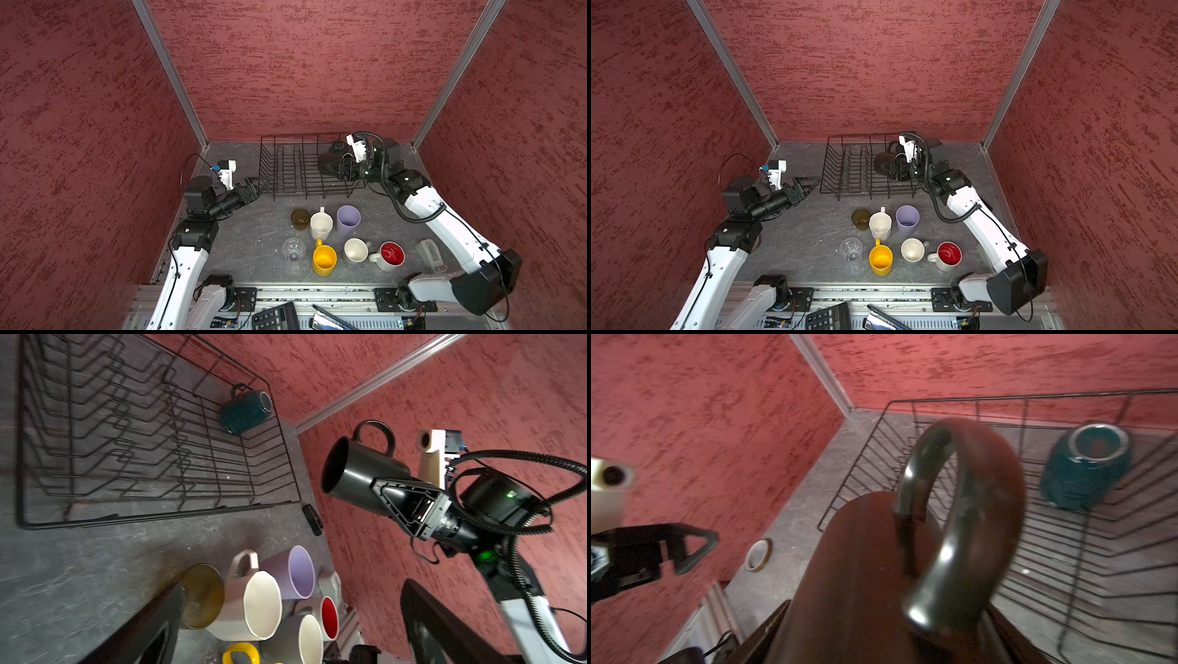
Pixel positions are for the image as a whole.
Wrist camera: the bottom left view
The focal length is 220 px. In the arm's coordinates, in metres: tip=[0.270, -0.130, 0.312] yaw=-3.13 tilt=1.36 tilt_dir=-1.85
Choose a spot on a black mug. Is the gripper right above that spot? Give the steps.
Black mug: pixel (357, 472)
Going straight down, the gripper lands at: (52, 649)
Gap right in the picture ≈ 0.131 m
Gap up in the picture ≈ 0.153 m
Picture right, in the arm's axes = (cos(yaw), sin(yaw)) = (cos(-3.13), sin(-3.13)) = (-1.000, -0.012)
Picture up, in the arm's axes = (-sin(yaw), cos(yaw)) = (0.012, -1.000)
Move = gap right × picture right + gap up × picture up = 0.131 × (-1.000, -0.012) + 0.153 × (0.012, -1.000) = (-0.129, -0.155) m
Goal = tip + move = (0.270, -0.130) + (-0.129, -0.155) = (0.141, -0.285) m
Length of the move = √((-0.129)² + (-0.155)²) = 0.202 m
Lined up (within 0.02 m)? 0.202 ≥ 0.02, so no
